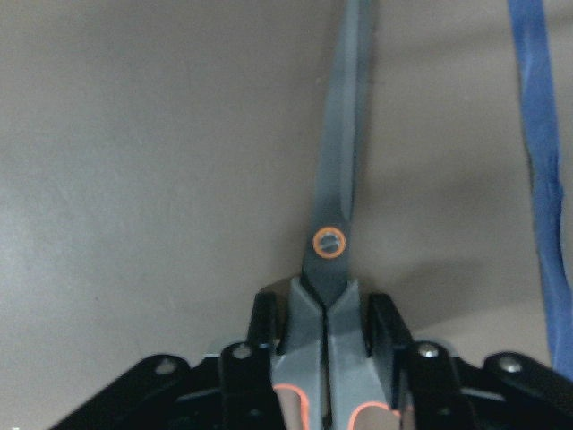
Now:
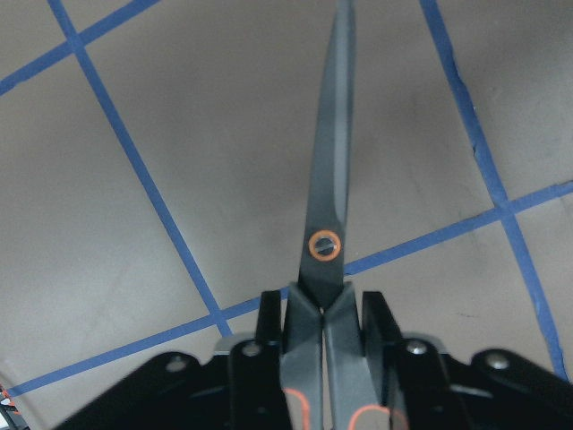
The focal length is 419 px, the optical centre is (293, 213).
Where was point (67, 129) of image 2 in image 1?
out of view
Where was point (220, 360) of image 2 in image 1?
on the gripper
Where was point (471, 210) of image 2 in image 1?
out of view
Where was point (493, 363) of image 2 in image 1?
on the gripper
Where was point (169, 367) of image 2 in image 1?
on the gripper
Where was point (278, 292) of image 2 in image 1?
moved
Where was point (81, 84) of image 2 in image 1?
out of view
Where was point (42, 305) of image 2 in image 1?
out of view
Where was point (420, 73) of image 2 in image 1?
out of view
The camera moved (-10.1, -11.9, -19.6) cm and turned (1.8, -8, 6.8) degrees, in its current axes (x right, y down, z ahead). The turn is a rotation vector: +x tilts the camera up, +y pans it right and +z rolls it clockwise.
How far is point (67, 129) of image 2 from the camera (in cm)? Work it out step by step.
Match in image 1: out of view, so can't triangulate
Estimated depth ≈ 32.8 cm
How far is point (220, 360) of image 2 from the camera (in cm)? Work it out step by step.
Match in image 1: it moves with the camera, so can't triangulate
Estimated depth ≈ 10.8 cm
